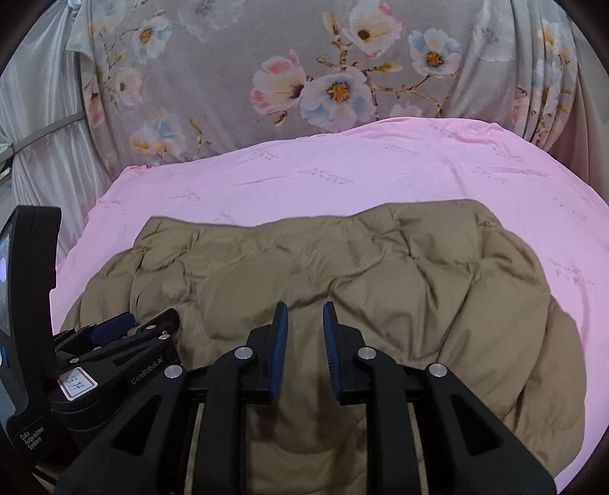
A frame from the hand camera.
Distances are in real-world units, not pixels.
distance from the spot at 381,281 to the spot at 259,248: 112 millimeters
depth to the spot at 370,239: 189 millimeters
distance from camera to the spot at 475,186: 327 millimeters
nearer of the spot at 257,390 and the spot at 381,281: the spot at 257,390
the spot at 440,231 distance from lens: 161 millimeters
